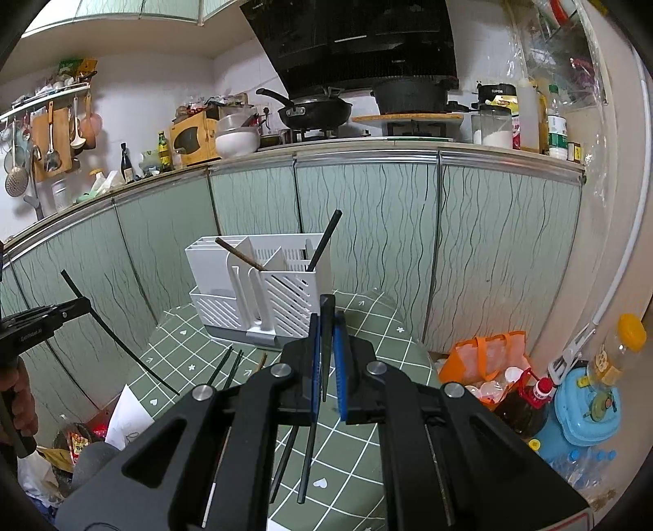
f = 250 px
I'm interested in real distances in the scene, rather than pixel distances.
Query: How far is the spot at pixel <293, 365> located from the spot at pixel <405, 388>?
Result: 41 mm
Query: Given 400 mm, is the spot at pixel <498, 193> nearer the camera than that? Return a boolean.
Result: false
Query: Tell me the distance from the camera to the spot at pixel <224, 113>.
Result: 1061 mm
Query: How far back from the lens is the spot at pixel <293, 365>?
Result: 86 mm
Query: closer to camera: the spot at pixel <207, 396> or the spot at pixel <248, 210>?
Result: the spot at pixel <207, 396>
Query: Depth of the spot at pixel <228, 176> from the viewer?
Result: 912 mm
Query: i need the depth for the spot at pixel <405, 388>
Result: 69 mm
